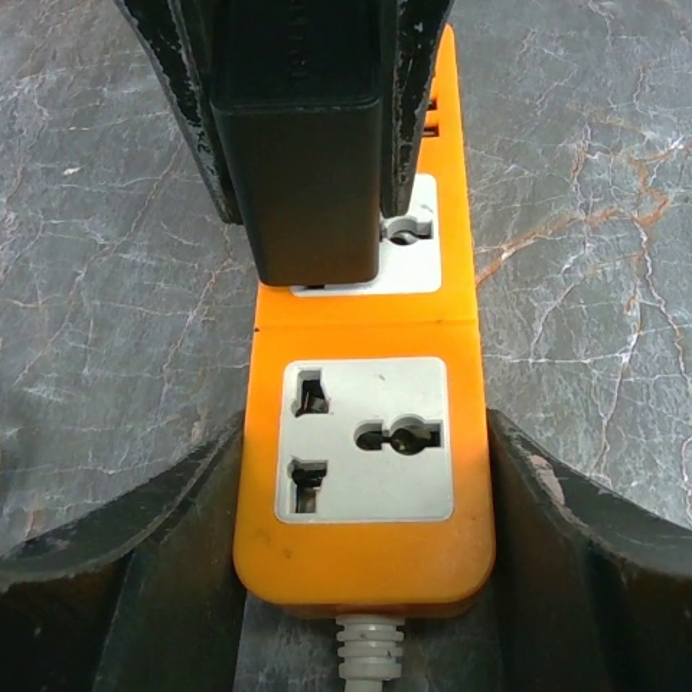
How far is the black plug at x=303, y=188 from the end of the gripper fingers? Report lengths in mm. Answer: Roughly 63 mm.
